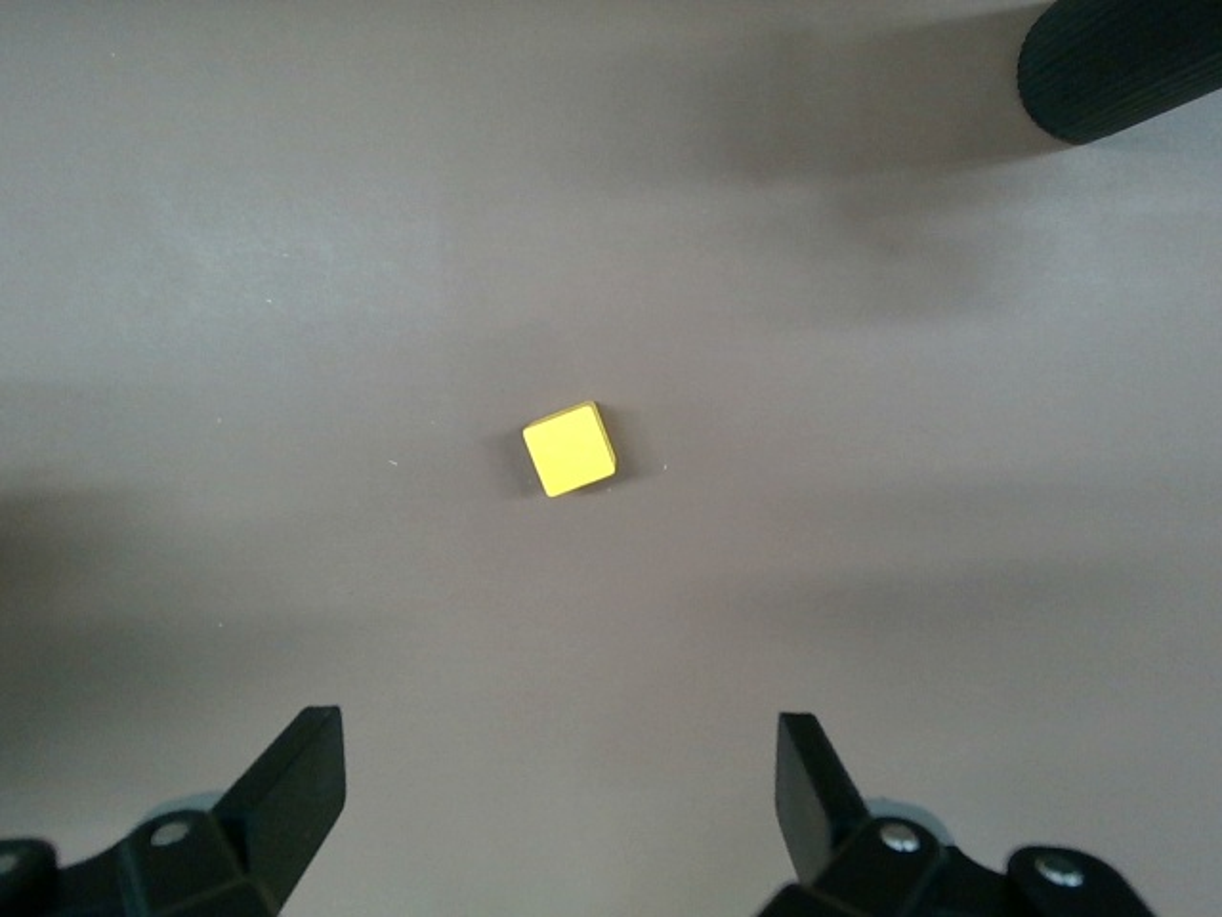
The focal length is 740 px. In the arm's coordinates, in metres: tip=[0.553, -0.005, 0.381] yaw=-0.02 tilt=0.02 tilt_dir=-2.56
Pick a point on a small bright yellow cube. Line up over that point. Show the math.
Small bright yellow cube: pixel (569, 447)
Spot straight below the gripper: (603, 477)
Gap right in the picture ≈ -0.021 m
Gap up in the picture ≈ 0.028 m
Picture right, in the arm's axes = (cos(yaw), sin(yaw)) = (cos(-0.02), sin(-0.02)) = (1.000, -0.020)
Picture up, in the arm's axes = (-sin(yaw), cos(yaw)) = (0.020, 1.000)
Move = gap right * picture right + gap up * picture up = -0.021 * (1.000, -0.020) + 0.028 * (0.020, 1.000) = (-0.020, 0.028) m
Target = tip + move = (0.553, -0.005) + (-0.020, 0.028) = (0.533, 0.023) m
Length of the move = sqrt((-0.020)^2 + 0.028^2) = 0.034 m
Lined up before moving (within 0.02 m)? 0.034 >= 0.02, so no
